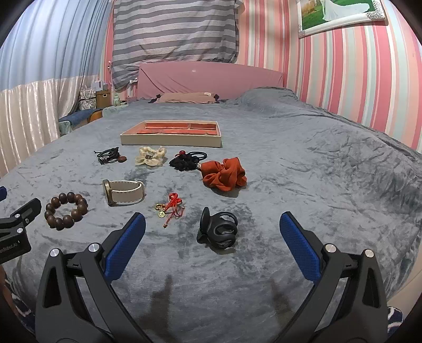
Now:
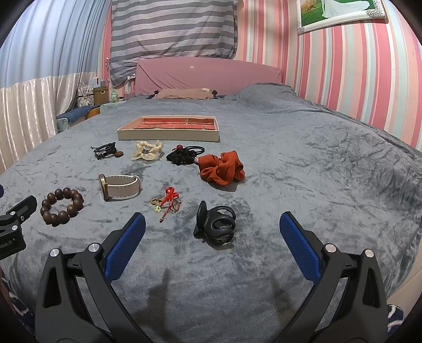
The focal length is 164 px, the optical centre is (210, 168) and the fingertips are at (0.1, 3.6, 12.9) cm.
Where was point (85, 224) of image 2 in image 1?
[89, 229]
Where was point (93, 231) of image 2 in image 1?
[98, 236]
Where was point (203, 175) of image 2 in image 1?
[205, 180]
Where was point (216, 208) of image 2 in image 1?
[219, 214]
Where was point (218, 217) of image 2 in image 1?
[221, 223]
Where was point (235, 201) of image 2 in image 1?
[237, 207]
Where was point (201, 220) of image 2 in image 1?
[204, 226]
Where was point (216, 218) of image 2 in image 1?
[219, 224]
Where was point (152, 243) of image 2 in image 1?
[156, 247]
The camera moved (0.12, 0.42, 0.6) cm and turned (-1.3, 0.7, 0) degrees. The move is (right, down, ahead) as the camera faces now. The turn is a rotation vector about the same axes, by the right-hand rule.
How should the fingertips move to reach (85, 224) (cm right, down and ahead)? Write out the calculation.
Same point in image 1: (89, 229)
Lens distortion: too large to triangulate
Depth by eye ≈ 16.9 cm
Right of the camera ≈ -17.7 cm
Down from the camera ≈ 8.0 cm
Offset = (right, down, depth) - fingertips = (-17.7, 8.0, 16.9) - (0.1, 3.6, 12.9) = (-17.8, 4.4, 4.0) cm
If I closed now, would that point be between the fingertips? no
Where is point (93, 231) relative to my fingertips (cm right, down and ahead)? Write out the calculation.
Same point in image 1: (98, 236)
Lens distortion: too large to triangulate
Depth by eye ≈ 16.0 cm
Right of the camera ≈ -15.3 cm
Down from the camera ≈ 8.3 cm
Offset = (right, down, depth) - fingertips = (-15.3, 8.3, 16.0) - (0.1, 3.6, 12.9) = (-15.4, 4.7, 3.1) cm
If I closed now, would that point be between the fingertips? no
